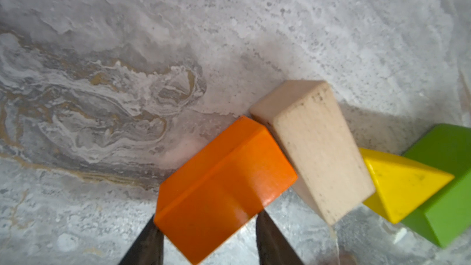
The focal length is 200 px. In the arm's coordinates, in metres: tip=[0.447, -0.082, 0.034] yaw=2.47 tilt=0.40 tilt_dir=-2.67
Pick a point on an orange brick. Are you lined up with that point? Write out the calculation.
Orange brick: pixel (225, 185)
Spot straight below the gripper: (209, 217)
Error right in the image ≈ 0.004 m
Error up in the image ≈ 0.025 m
Image right, in the arm's axes = (cos(yaw), sin(yaw)) = (cos(2.47), sin(2.47)) = (-0.783, 0.622)
Image up, in the arm's axes = (-sin(yaw), cos(yaw)) = (-0.622, -0.783)
Move = error right × image right + error up × image up = 0.004 × (-0.783, 0.622) + 0.025 × (-0.622, -0.783) = (-0.019, -0.017) m
Goal = tip + move = (0.447, -0.082) + (-0.019, -0.017) = (0.428, -0.099) m
Distance to move = √((-0.019)² + (-0.017)²) = 0.025 m
Lined up (within 0.02 m)? 0.025 ≥ 0.02, so no
